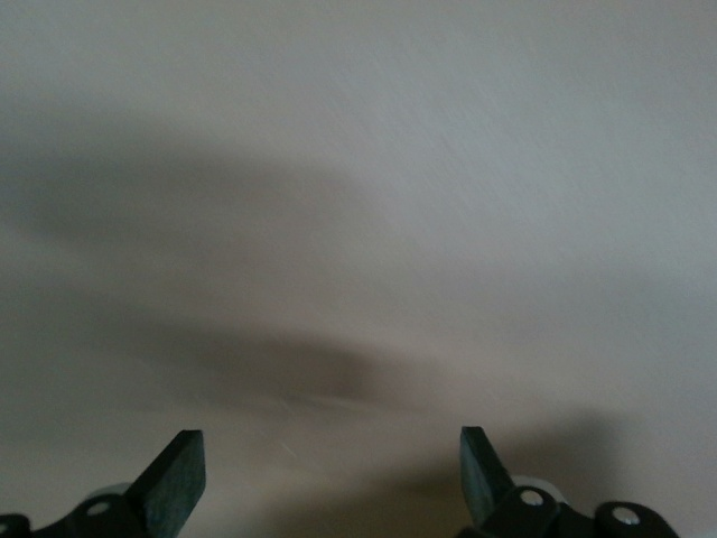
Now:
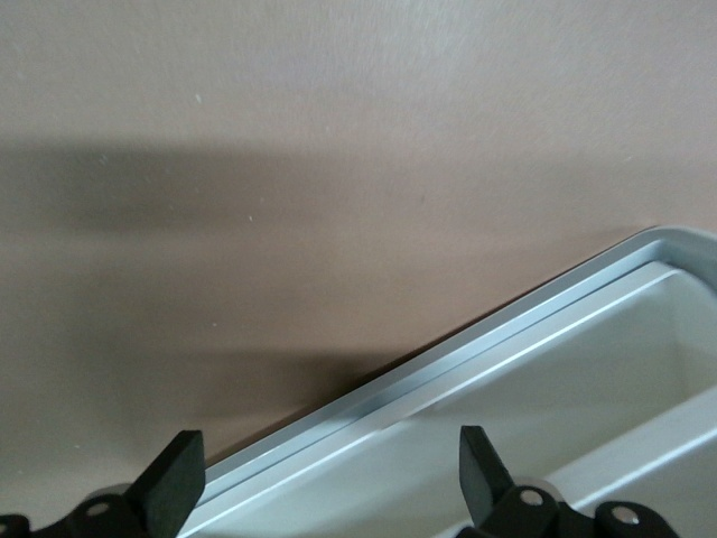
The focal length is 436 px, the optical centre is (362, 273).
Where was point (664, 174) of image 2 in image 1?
out of view
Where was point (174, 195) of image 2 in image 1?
out of view
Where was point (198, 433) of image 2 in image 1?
on the gripper
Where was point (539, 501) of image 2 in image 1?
on the gripper
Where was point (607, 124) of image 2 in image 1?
out of view
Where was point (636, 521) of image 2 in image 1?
on the gripper
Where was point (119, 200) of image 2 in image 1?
out of view
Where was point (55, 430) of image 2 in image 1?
out of view
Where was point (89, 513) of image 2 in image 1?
on the gripper
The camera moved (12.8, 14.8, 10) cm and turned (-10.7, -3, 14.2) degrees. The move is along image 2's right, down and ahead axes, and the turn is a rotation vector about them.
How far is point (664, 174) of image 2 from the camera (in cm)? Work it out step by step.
Match in image 1: out of view, so can't triangulate
Estimated depth ≈ 18.5 cm
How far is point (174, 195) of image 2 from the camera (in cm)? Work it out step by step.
Match in image 1: out of view, so can't triangulate
Estimated depth ≈ 16.0 cm
